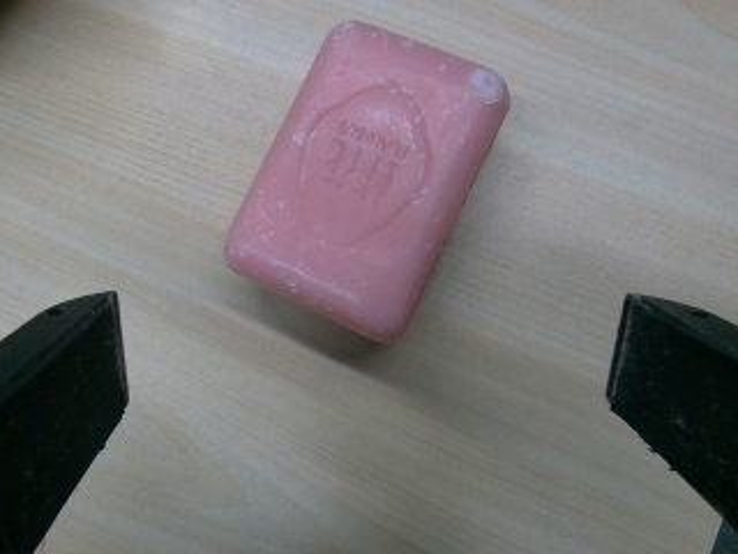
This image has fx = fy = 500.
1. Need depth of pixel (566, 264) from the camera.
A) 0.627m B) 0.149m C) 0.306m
B
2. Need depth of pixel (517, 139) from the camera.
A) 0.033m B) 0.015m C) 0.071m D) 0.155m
D
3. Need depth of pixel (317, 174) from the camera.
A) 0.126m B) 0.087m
A
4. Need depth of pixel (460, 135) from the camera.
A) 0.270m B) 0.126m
B
